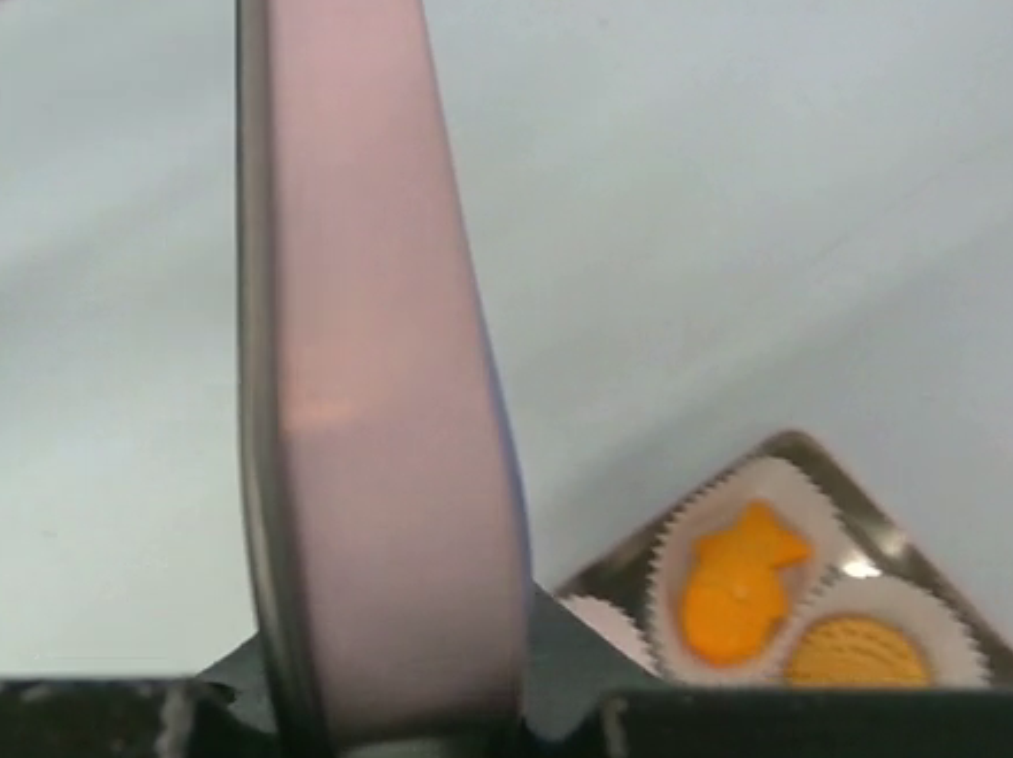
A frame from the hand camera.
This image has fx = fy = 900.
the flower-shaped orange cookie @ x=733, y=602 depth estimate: 32.3 centimetres
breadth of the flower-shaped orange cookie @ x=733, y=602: 3.5 centimetres
